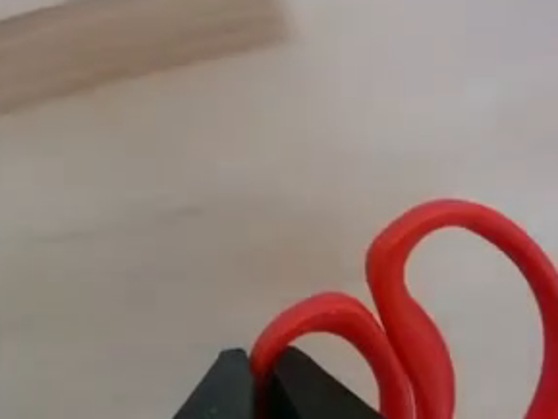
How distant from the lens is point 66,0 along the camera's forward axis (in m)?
0.140

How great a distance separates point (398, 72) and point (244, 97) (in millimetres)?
37

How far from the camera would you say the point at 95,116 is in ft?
0.468

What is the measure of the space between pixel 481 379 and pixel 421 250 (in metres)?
0.037

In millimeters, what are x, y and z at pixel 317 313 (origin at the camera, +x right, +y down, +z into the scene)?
(6, 17, 100)

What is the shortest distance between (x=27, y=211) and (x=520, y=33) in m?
0.124

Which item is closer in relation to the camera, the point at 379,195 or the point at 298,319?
the point at 298,319

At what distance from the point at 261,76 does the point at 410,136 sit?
38mm

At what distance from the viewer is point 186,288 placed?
14.8 centimetres

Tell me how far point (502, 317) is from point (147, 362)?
8.9 centimetres

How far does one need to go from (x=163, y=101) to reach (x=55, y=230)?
0.129 ft

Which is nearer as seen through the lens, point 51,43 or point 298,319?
point 298,319

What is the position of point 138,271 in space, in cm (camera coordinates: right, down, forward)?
(-3.4, 1.5, 14.6)

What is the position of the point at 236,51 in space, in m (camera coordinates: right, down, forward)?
(-0.010, -0.036, 0.148)

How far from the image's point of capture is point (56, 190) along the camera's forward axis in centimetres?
14.2

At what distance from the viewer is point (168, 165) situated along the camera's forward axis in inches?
5.75

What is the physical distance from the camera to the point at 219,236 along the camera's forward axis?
0.489ft

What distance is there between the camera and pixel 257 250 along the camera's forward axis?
15.1cm

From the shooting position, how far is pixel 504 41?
0.160 metres

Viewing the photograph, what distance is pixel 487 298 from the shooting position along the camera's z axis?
162 millimetres
